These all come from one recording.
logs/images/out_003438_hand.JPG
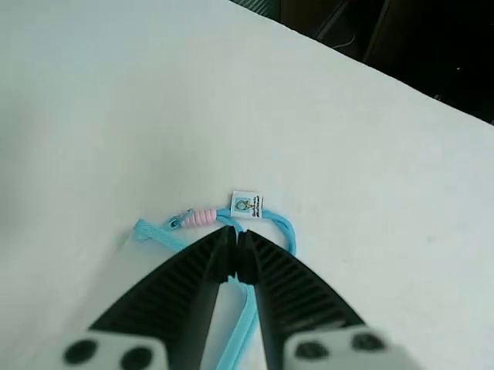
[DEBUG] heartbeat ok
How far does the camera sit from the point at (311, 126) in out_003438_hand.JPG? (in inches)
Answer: About 14.2 in.
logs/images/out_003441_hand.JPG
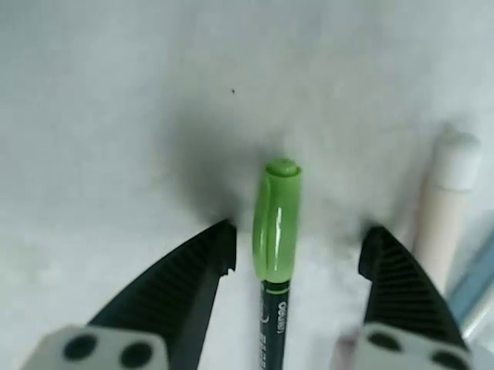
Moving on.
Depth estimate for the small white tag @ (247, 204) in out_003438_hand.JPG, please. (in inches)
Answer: About 12.9 in.
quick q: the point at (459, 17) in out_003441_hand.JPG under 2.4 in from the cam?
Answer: No.
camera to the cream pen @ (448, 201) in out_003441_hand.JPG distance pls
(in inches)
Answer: About 5.0 in.
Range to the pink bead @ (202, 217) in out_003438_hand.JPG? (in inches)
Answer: About 12.8 in.
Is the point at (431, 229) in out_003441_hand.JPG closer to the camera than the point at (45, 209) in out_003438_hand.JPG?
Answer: Yes.
